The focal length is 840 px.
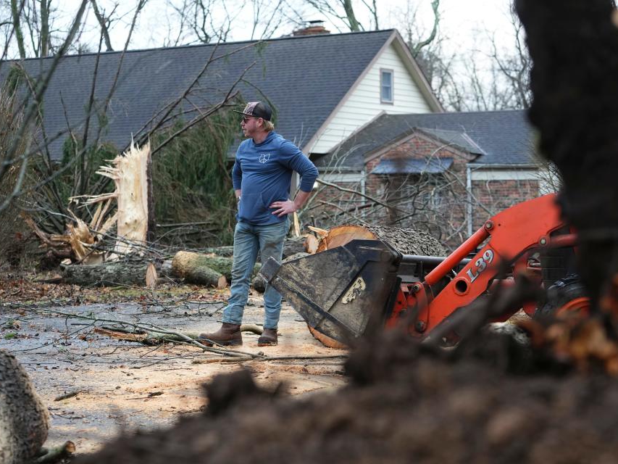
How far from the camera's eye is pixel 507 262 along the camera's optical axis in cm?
227

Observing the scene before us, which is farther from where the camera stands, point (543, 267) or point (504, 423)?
point (543, 267)

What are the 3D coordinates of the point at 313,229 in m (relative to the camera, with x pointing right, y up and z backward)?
(0.05, 0.03, -9.57)

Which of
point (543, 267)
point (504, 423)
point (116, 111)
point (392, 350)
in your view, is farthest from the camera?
point (116, 111)

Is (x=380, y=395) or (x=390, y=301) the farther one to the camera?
(x=390, y=301)

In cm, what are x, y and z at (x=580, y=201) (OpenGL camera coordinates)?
(65, 7, -204)

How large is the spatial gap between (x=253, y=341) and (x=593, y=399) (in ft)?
21.7

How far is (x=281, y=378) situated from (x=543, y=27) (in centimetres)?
422

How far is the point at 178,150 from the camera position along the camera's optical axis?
18.3 m

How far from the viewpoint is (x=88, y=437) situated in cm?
457

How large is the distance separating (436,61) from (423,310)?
1678 inches

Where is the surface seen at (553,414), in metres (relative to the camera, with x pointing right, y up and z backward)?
(0.49, -0.36, -1.69)

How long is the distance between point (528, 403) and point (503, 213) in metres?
4.59

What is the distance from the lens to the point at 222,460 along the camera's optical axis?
1778 millimetres

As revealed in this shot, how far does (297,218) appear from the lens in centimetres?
1489

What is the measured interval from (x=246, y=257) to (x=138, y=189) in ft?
27.5

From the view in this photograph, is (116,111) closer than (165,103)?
No

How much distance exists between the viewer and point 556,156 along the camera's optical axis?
207 centimetres

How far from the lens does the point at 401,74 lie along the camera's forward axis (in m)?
30.7

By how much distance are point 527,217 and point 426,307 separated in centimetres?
107

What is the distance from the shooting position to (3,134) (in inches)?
487

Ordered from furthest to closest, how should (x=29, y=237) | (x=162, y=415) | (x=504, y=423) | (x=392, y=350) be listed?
(x=29, y=237) > (x=162, y=415) > (x=392, y=350) > (x=504, y=423)

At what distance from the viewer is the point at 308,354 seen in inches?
288
